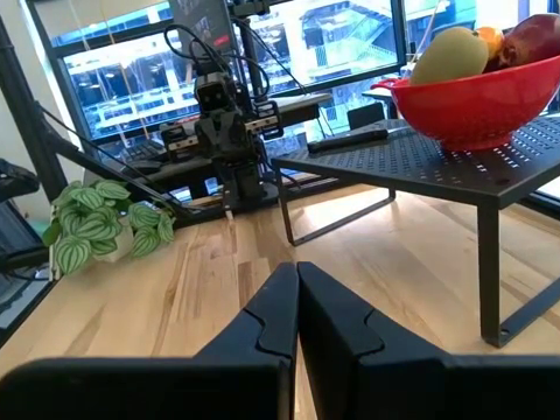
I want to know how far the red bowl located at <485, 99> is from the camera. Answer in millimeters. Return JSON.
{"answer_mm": 315}

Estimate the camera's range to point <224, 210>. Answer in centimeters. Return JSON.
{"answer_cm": 75.0}

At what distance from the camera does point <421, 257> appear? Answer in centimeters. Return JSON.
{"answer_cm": 47.2}

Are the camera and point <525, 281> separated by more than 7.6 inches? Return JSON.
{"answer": true}

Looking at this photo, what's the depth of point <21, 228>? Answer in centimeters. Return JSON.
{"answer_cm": 306.9}

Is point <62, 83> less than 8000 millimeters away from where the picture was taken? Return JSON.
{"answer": true}

